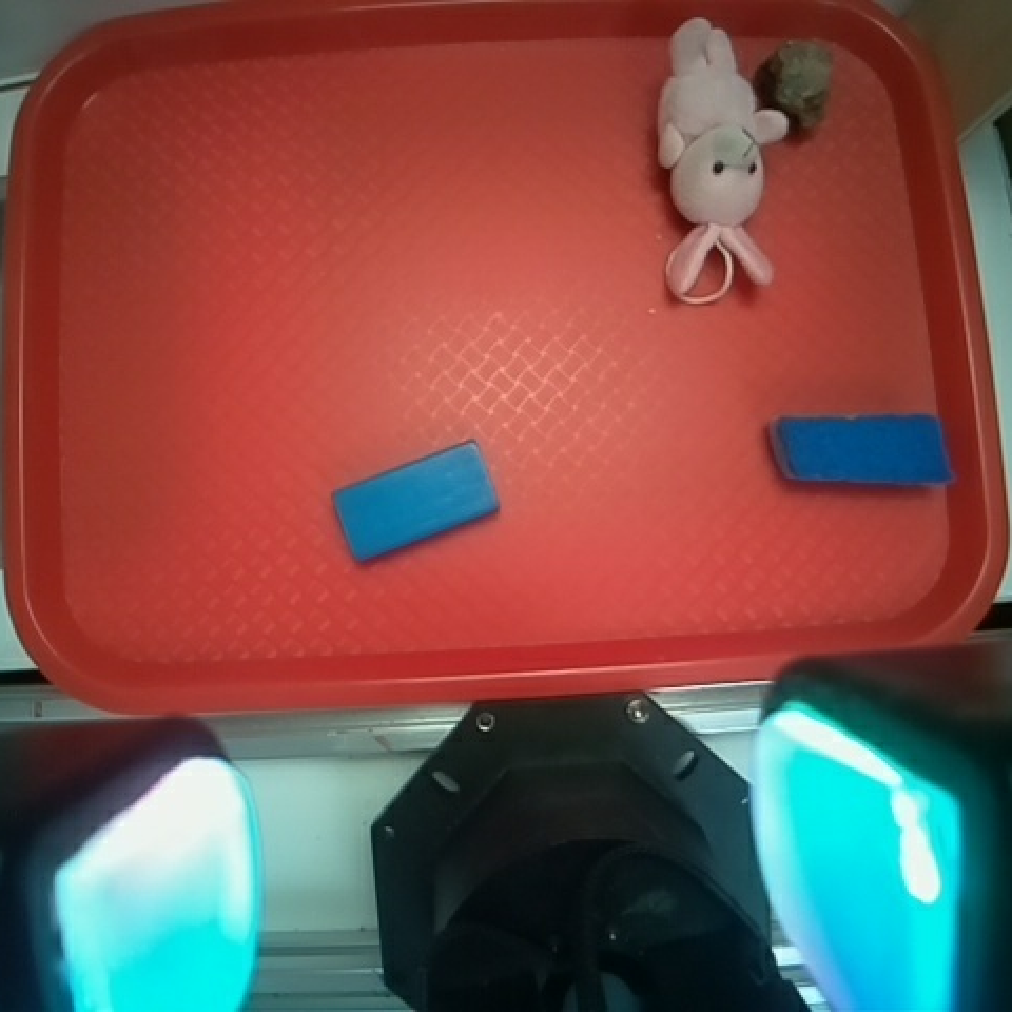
### Do you know how wide the blue sponge at (871, 448) is? Round it.
From the image, the width of the blue sponge at (871, 448) is estimated at 3 cm.

### Length of the blue sponge at (871, 448) (longest side)? Round it.
A ruler laid along the blue sponge at (871, 448) would read about 8 cm.

### How far into the scene is the blue sponge at (871, 448), counting from the camera? Round it.
The camera is separated from the blue sponge at (871, 448) by 30 cm.

### Tell me how far into the scene the plush toy at (711, 125) sits, measured from the camera. Round it.
The plush toy at (711, 125) has a depth from the camera of 30 cm.

